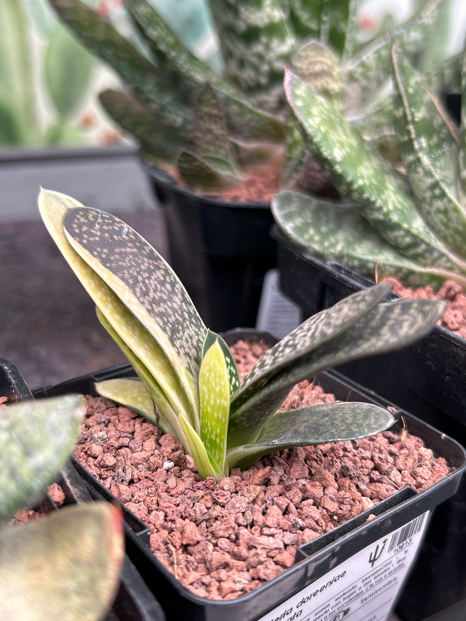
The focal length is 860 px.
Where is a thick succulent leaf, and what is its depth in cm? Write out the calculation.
Pixel: (113, 305)
Opposite edges: (40, 194), (193, 419)
Size in the image = sqrt((193 - 40)^2 + (419 - 194)^2) = 272 px
Physical size ≈ 6.6 cm
Distance from the camera = focal length * physical size / size in the image = 860 * 6.6 / 272 = 20.9 cm
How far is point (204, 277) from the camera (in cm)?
34.8
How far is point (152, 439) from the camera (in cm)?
22.5
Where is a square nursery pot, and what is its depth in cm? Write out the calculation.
Pixel: (216, 250)
Opposite edges: (143, 162), (254, 323)
Size in the image = sqrt((254 - 143)^2 + (323 - 162)^2) = 196 px
Physical size ≈ 7.9 cm
Distance from the camera = focal length * physical size / size in the image = 860 * 7.9 / 196 = 34.7 cm
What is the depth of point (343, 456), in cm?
22.4
